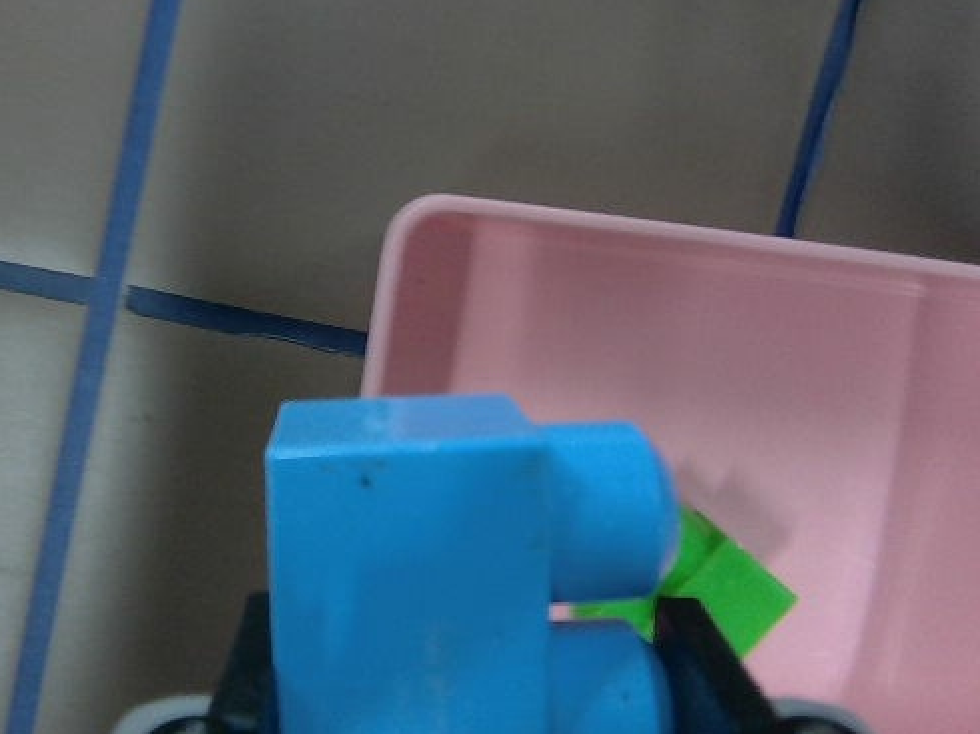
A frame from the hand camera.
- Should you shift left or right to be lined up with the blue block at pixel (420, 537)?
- Left, no doubt.
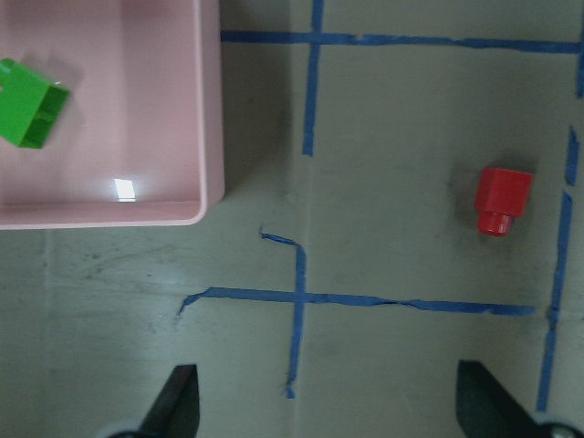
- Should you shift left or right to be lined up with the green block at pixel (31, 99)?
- Left, no doubt.
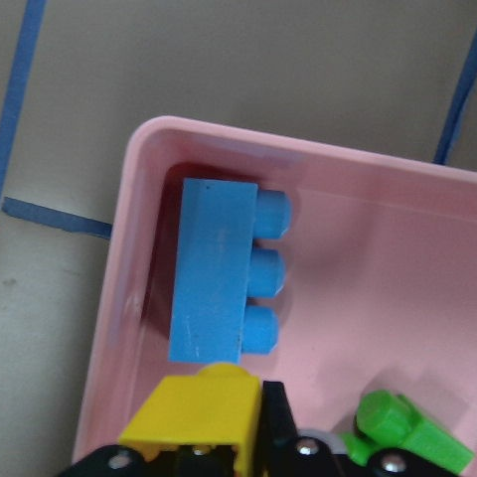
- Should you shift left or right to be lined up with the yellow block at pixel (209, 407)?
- Left, no doubt.
